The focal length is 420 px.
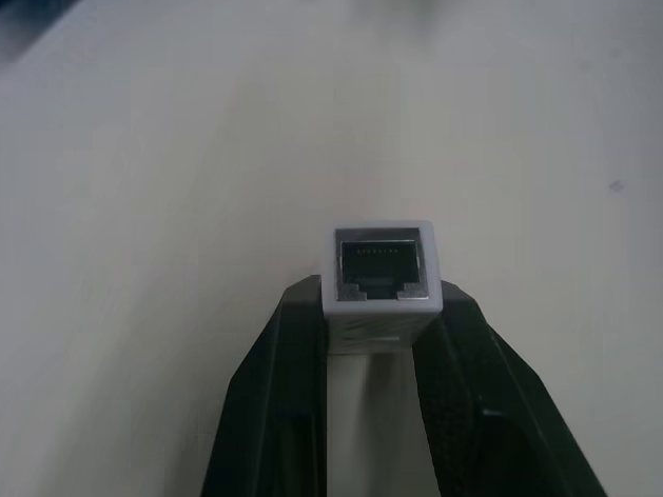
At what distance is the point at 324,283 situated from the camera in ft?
0.25

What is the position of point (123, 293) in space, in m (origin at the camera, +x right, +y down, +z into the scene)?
(-0.051, 0.011, 0.101)

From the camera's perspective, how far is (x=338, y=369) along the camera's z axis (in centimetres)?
9.4

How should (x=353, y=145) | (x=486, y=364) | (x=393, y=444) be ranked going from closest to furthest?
(x=486, y=364), (x=393, y=444), (x=353, y=145)

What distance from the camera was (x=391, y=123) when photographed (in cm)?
13.2

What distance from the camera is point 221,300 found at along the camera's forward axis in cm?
10.2

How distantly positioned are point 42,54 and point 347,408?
145mm

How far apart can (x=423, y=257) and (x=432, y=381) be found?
0.02 meters

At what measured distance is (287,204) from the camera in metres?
0.12

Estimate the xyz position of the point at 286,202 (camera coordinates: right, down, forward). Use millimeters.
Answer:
(-13, -13, 117)

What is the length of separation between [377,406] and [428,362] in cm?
1.9

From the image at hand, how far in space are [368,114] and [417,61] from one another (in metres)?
0.03

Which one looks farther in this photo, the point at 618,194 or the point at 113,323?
the point at 618,194

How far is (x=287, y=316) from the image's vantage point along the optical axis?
0.08 metres

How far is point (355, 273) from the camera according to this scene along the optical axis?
0.246 feet

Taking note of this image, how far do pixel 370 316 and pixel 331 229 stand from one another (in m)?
0.02

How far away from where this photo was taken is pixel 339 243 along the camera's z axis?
0.08 m

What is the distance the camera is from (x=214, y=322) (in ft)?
0.33

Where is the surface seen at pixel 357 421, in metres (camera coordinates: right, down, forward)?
(0.006, 0.037, 0.089)

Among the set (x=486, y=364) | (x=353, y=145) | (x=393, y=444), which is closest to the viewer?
(x=486, y=364)

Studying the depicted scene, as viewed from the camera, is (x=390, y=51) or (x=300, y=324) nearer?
(x=300, y=324)

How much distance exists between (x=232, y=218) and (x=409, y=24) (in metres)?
0.10
